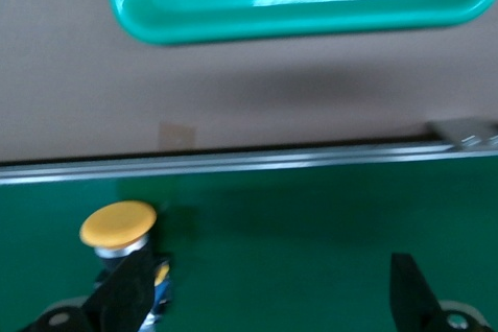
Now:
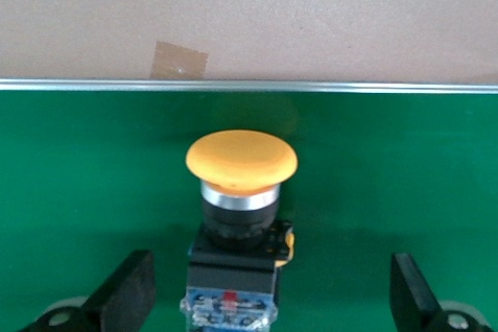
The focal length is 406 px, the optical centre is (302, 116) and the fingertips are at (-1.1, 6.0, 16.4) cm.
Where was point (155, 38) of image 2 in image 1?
[157, 120]
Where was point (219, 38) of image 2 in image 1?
[204, 116]
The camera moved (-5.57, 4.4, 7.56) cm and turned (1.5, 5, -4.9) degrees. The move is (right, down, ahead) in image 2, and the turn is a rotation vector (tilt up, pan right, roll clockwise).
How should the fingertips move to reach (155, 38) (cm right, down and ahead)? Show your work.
Same point in image 1: (157, 120)
Lens distortion: small
With the camera's turn undone = (157, 120) rotated by (-1.5, -5, 4.9) degrees = (115, 117)
Shift in y = 117 - 38 = 79 px
Pixels from centre = 117 - 116 = 1 px
Depth = (focal length × move down - pixels from centre × move ahead) / shift = (406 × 4.4 - 1 × 7.56) / 79 = (1786.4 - 7.56) / 79 = 1778.84 / 79 = 22.5 cm
Right of the camera = (x - centre x) × depth / focal length = (155 - 302) × 22.5 / 406 = -8.1 cm
Down from the camera = (y - centre y) × depth / focal length = (38 - 116) × 22.5 / 406 = -4.3 cm
From the fingertips = (right, down, depth) - fingertips = (-8.1, -4.3, 22.5) - (-1.1, 6.0, 16.4) = (-7.0, -10.3, 6.1) cm
Between the fingers? no
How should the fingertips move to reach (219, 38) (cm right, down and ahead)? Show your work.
Same point in image 1: (204, 116)
Lens distortion: small
With the camera's turn undone = (204, 116) rotated by (-1.5, -5, 4.9) degrees = (166, 117)
Shift in y = 117 - 38 = 79 px
Pixels from centre = 117 - 116 = 1 px
Depth = (focal length × move down - pixels from centre × move ahead) / shift = (406 × 4.4 - 1 × 7.56) / 79 = (1786.4 - 7.56) / 79 = 1778.84 / 79 = 22.5 cm
Right of the camera = (x - centre x) × depth / focal length = (219 - 302) × 22.5 / 406 = -4.6 cm
Down from the camera = (y - centre y) × depth / focal length = (38 - 116) × 22.5 / 406 = -4.3 cm
From the fingertips = (right, down, depth) - fingertips = (-4.6, -4.3, 22.5) - (-1.1, 6.0, 16.4) = (-3.5, -10.3, 6.1) cm
Between the fingers? no
